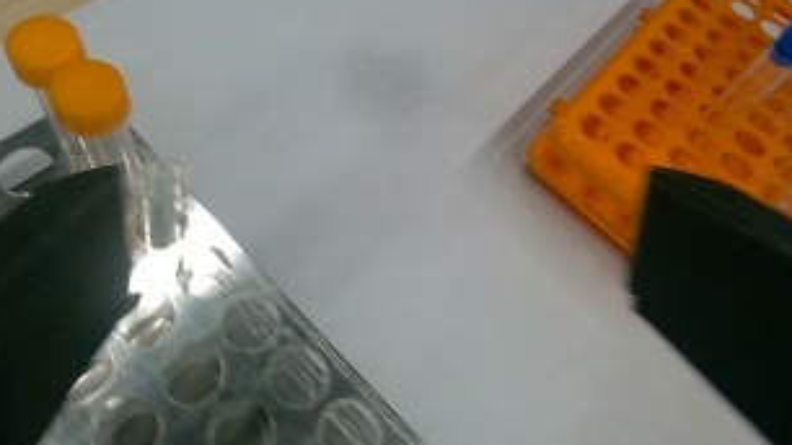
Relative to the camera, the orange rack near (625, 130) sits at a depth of 29.2cm.
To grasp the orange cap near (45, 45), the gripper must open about 2.1cm.
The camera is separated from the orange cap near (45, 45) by 16.3cm.
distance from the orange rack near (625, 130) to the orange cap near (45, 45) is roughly 27.2cm
